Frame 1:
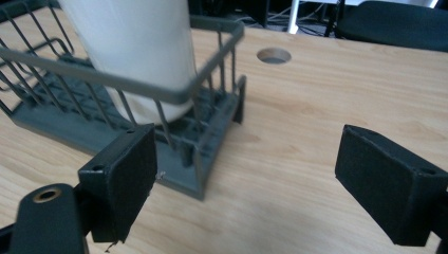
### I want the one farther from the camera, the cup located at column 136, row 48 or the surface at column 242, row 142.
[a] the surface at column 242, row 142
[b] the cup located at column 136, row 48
a

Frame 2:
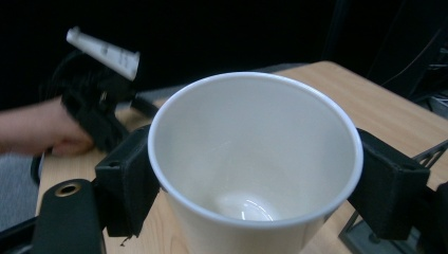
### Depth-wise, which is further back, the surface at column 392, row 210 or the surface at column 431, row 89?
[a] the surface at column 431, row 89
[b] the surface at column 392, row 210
a

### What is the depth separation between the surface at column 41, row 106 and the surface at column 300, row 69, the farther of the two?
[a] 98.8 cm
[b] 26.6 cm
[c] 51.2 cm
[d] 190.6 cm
b

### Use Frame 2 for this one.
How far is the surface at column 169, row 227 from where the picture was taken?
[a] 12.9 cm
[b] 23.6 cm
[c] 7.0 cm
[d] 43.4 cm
b

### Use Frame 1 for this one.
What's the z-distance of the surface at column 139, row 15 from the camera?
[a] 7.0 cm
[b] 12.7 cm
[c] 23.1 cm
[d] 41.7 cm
b

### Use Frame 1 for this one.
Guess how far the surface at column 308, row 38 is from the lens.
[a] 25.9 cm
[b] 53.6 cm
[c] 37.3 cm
c

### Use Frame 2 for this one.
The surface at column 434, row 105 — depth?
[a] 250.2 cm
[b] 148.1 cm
b

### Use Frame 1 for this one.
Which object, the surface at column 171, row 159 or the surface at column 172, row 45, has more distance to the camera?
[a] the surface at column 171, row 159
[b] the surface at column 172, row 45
a

